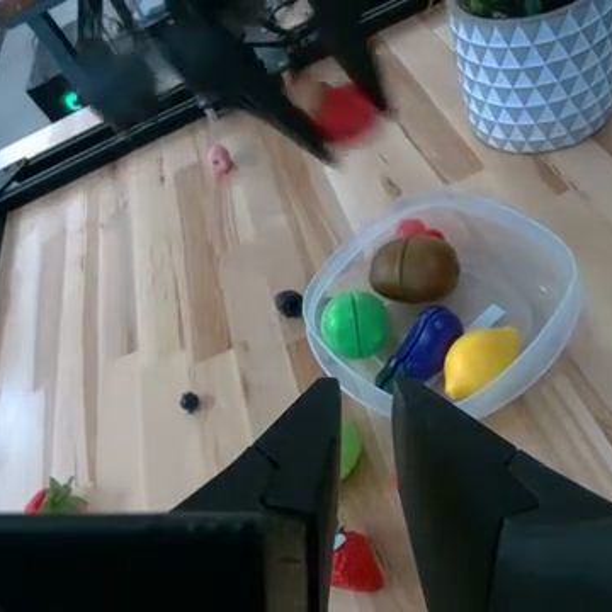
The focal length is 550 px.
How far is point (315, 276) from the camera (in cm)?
48.1
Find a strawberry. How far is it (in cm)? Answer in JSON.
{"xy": [357, 572], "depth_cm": 31.4}
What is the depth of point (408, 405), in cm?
9.2
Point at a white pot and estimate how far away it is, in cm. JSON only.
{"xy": [538, 62], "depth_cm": 40.7}
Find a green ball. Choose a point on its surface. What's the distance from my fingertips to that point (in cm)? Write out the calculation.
Where the fingertips would meet: at (376, 407), depth ≈ 11.0 cm
Green ball: at (352, 315), depth ≈ 37.6 cm
Ahead = object depth − fingertip depth = 37.6 − 11.0 = 26.6 cm
Right of the fingertips ≈ 0.8 cm
Down from the fingertips ≈ -1.6 cm
Distance = √(ahead² + right² + down²) = √(26.6² + 0.8² + (-1.6)²) = 26.7 cm
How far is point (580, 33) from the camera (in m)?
0.391
